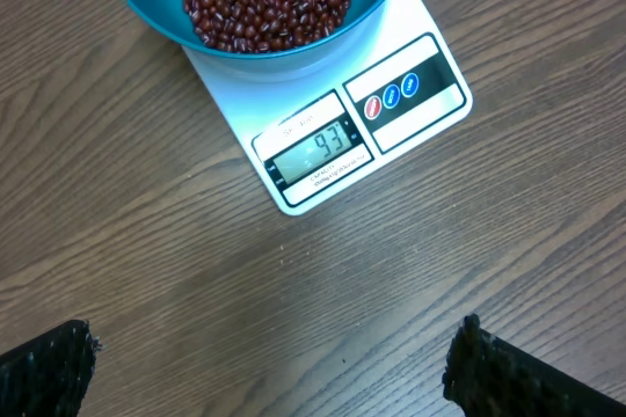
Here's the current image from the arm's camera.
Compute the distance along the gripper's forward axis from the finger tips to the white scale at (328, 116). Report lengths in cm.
~18.6 cm
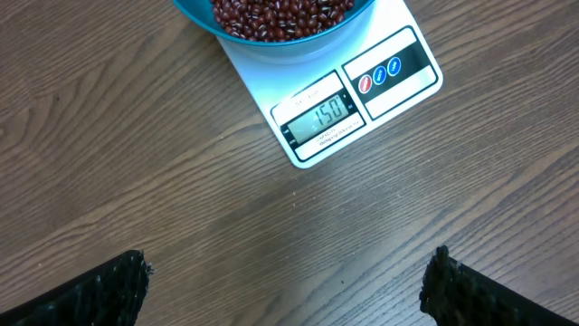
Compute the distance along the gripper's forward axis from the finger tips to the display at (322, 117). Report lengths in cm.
~18.1 cm
